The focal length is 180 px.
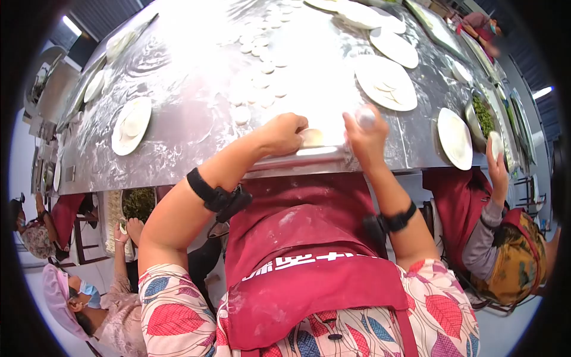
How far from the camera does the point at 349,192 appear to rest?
414 millimetres

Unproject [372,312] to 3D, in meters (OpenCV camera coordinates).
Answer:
(0.104, 0.159, 0.166)

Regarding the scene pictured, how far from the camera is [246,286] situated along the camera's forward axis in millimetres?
228

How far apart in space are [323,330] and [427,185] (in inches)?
27.22

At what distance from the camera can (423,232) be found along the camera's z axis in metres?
0.268

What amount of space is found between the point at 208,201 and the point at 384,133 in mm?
288

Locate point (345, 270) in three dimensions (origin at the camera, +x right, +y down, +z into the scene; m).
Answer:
(0.076, 0.115, 0.214)

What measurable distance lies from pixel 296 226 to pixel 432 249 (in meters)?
0.287

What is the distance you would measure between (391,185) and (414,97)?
0.957ft

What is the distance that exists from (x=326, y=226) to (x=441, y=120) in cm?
45.5

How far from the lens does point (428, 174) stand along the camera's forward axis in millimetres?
561

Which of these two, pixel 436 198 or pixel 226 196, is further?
pixel 436 198

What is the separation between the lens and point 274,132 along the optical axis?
0.253 metres

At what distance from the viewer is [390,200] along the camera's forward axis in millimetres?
284

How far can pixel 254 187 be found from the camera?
42.3 centimetres

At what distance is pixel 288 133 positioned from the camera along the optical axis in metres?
0.269

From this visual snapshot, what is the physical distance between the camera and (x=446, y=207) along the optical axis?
455 mm

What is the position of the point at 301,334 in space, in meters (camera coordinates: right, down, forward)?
(0.014, 0.160, 0.144)

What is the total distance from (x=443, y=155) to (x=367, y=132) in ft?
1.052
